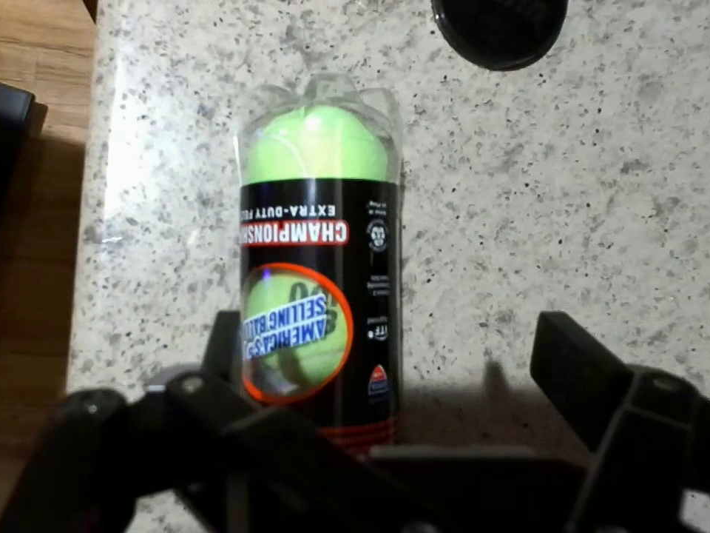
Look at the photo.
To move the black lid @ 501,32 toward the middle of the image, do I slide it right or left? Left
Trimming a strip off just one side edge, which side, left or right, would you crop to cut out the yellow-green tennis ball @ 317,143 but keep the black lid @ 501,32? Left
